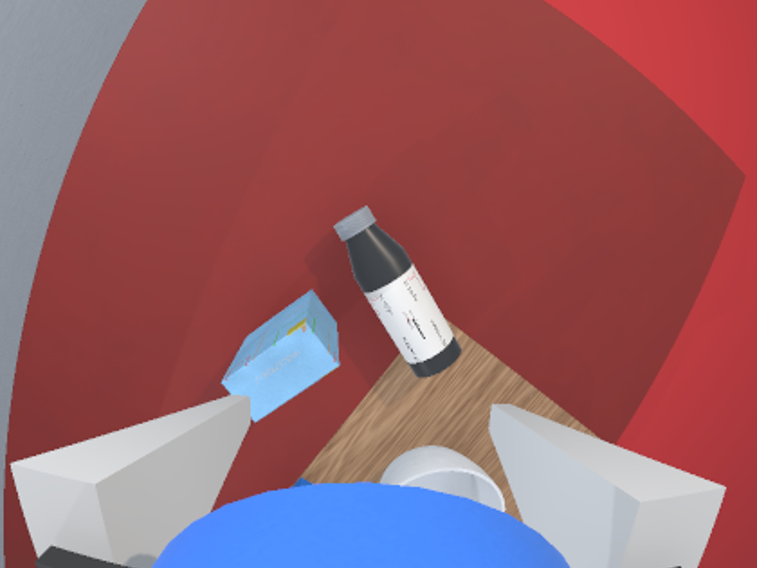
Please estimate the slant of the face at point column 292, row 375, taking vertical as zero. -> approx. 90°
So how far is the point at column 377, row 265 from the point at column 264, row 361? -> approx. 10.9 centimetres
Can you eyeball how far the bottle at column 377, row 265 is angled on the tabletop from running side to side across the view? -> approx. 59°
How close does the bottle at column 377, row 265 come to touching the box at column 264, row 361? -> approx. 3.3 centimetres
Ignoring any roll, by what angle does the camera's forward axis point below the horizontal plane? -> approx. 78°
